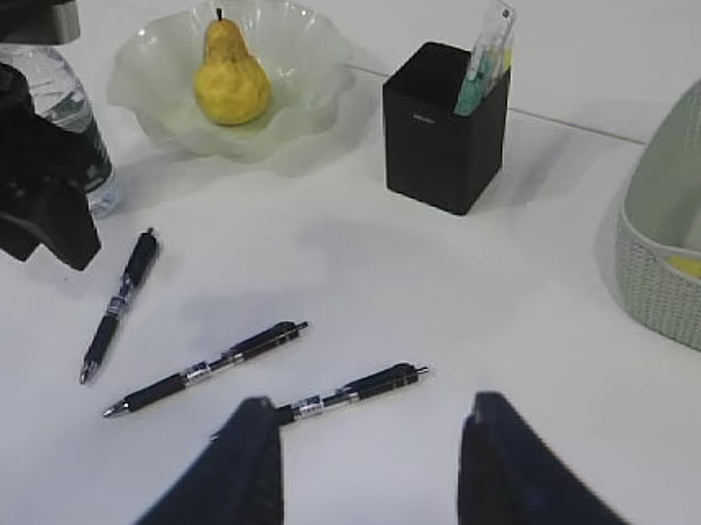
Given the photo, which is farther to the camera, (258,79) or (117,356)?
(258,79)

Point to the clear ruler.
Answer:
(494, 33)

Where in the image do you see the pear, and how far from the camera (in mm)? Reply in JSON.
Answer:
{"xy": [232, 69], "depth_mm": 706}

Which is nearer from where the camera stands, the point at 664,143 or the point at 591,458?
the point at 591,458

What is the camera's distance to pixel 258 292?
1.990 feet

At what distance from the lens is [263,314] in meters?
0.591

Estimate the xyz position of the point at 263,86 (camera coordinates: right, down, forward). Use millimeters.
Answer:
(-78, -159, 726)

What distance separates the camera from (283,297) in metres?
0.601

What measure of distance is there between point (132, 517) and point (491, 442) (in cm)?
44.0

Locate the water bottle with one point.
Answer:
(74,110)

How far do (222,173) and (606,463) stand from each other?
1.303ft

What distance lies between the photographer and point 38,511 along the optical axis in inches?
19.78

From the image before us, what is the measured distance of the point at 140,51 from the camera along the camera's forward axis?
29.84 inches

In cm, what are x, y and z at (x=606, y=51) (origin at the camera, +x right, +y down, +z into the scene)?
(24.9, -20.6, 77.9)

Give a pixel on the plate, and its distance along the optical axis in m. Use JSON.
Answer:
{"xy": [155, 59], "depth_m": 0.766}

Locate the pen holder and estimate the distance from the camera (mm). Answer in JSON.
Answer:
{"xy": [445, 123], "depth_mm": 582}

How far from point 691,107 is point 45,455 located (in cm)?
50.9

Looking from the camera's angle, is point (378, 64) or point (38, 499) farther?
point (378, 64)

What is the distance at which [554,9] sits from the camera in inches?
33.00

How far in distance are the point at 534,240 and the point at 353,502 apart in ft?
0.828

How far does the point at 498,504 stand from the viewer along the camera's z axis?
0.304 feet

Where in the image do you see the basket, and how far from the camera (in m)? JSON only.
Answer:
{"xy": [698, 299], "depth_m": 0.490}

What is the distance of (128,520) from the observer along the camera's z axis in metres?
0.493
